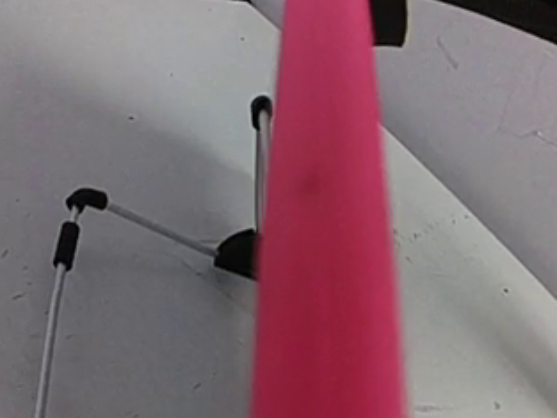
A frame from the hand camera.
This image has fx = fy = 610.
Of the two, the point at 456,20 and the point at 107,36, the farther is the point at 456,20.
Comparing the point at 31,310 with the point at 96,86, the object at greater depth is the point at 96,86.
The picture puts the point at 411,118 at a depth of 70.1 cm.
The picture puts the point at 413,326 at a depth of 44.1 cm.
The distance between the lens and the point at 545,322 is 54.2 cm.
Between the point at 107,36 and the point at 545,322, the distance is 50.4 cm.
